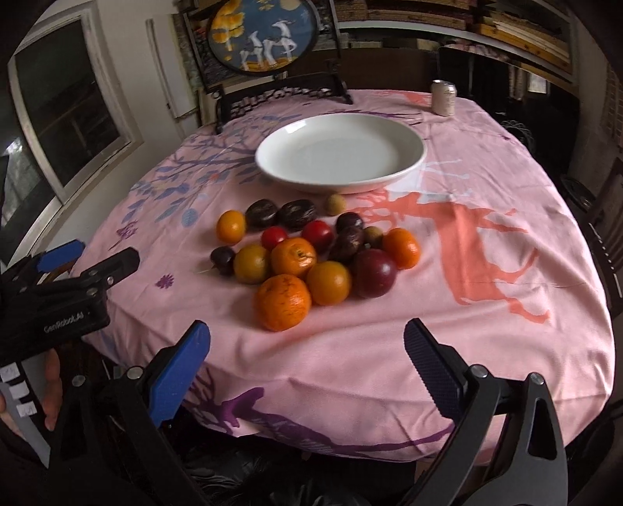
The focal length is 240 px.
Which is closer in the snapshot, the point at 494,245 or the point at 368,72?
the point at 494,245

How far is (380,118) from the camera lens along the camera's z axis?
375mm

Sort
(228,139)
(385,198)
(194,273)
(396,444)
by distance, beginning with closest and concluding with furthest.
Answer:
(396,444) → (194,273) → (385,198) → (228,139)

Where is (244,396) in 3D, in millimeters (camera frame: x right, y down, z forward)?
(-47, 105, 150)

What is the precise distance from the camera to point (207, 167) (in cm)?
42.4

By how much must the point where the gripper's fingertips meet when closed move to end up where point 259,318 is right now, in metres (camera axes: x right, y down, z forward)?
(-0.038, 0.012, 0.047)

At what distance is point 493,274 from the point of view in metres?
0.184

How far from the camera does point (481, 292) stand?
0.177 meters

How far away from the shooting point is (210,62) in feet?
1.546

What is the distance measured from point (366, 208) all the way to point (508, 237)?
6.97 inches

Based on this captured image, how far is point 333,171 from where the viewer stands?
0.324 m

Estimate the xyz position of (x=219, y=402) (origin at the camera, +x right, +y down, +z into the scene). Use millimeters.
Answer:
(-69, 114, 150)

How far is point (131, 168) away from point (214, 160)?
1046 millimetres

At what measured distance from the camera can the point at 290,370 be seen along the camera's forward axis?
158 mm

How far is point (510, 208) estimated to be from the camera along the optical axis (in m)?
0.231

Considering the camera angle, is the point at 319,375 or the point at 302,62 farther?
the point at 302,62

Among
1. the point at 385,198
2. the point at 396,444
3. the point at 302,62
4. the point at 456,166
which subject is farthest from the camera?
the point at 302,62

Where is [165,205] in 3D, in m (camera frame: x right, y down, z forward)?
(-0.252, -0.085, 0.363)

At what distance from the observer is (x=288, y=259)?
0.659 ft

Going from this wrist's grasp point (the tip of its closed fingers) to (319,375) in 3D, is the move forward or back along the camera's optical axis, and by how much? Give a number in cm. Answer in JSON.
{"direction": "forward", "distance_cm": 2.4}

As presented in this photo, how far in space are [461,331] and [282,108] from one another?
2.249 ft

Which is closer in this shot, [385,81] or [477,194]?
[477,194]

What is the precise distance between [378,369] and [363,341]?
0.025 m

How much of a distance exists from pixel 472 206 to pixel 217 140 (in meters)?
0.567

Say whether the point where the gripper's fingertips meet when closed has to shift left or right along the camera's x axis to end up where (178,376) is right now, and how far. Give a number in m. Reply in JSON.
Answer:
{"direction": "left", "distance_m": 0.051}

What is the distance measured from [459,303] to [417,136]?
26.8 centimetres

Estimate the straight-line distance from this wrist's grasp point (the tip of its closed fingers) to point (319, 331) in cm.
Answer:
5.9
